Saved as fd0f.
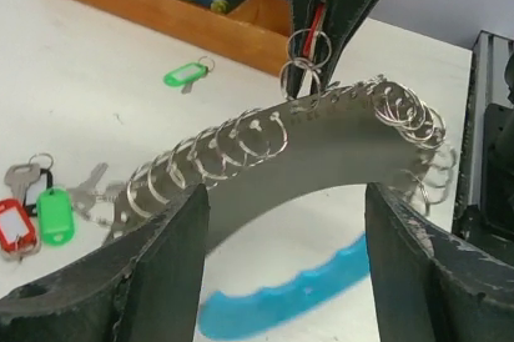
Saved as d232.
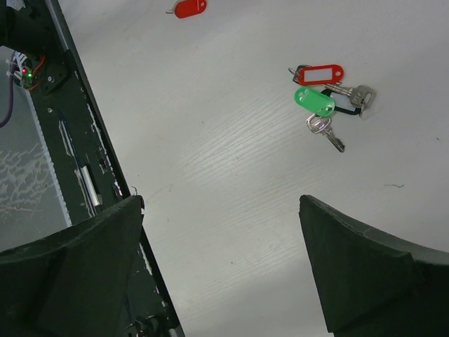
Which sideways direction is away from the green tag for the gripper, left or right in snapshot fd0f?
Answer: Right.
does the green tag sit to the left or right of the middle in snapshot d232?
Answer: Right.
